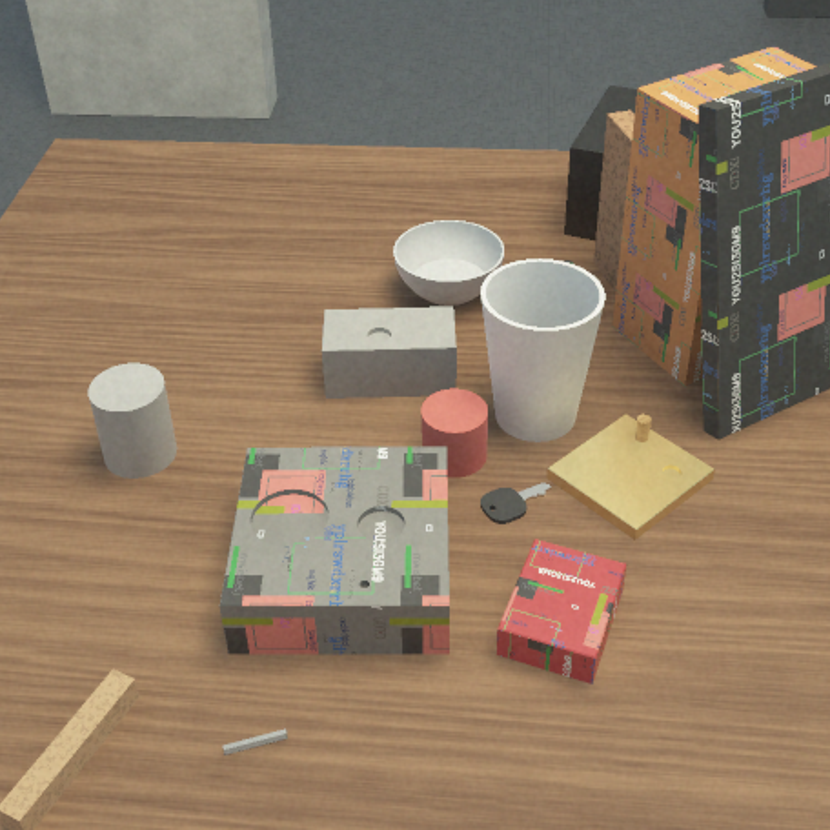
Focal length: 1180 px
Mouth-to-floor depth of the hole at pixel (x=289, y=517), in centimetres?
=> approximately 0.4cm
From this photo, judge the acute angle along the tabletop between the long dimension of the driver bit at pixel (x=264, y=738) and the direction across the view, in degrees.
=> approximately 17°
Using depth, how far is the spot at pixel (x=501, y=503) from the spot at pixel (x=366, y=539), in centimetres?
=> approximately 10.6cm
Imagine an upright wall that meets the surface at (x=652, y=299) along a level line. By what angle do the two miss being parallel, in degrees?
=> approximately 0°
